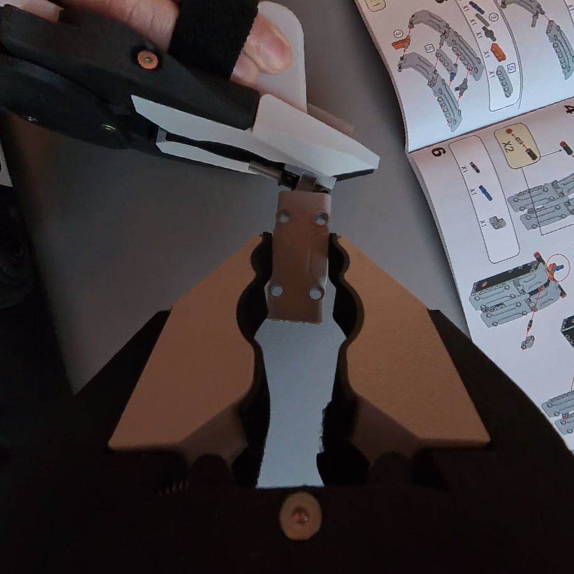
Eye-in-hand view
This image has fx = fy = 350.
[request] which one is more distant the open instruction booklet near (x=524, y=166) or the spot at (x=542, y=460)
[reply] the open instruction booklet near (x=524, y=166)
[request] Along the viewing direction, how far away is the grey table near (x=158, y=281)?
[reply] approximately 19.1 cm
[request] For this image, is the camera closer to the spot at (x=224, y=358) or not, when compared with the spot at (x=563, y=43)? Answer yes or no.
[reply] yes
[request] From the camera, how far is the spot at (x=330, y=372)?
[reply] approximately 19.3 cm
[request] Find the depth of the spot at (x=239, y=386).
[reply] approximately 7.6 cm
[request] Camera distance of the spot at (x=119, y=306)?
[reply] approximately 19.2 cm
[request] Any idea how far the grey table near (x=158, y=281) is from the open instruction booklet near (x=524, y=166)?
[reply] approximately 20.6 cm
